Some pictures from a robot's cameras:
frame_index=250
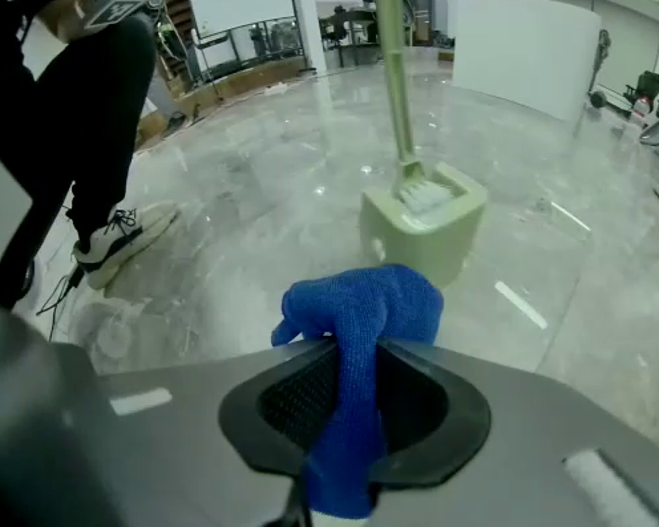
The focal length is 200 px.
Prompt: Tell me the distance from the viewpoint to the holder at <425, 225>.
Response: 12 cm.

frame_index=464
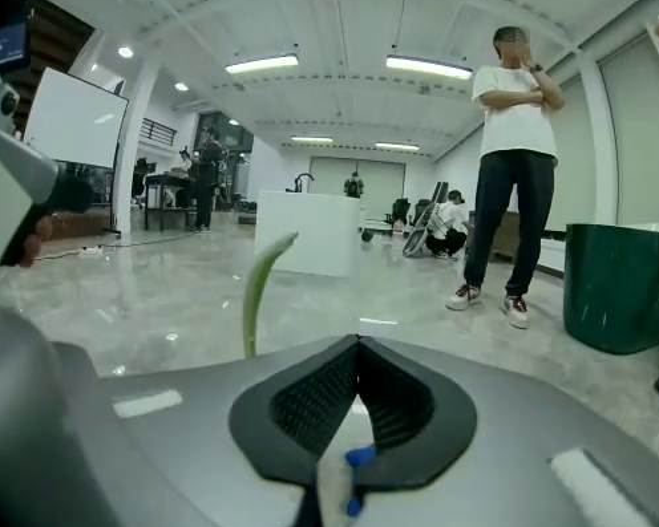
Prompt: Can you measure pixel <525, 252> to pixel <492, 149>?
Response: 55 cm.

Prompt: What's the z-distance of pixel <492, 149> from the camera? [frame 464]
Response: 67 cm.

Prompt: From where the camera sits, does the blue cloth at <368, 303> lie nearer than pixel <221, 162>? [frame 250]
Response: Yes.

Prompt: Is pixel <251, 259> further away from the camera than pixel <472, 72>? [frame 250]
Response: No.

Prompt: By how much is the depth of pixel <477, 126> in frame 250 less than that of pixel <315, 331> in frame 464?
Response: 34 cm.

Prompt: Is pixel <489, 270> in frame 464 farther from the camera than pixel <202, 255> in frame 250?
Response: Yes.

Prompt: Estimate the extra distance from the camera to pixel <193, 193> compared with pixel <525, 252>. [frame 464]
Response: 226 cm.

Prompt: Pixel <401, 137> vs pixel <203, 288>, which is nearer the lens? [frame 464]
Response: Pixel <203, 288>.

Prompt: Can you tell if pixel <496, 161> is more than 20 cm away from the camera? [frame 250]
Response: Yes.

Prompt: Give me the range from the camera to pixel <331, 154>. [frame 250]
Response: 43 cm.

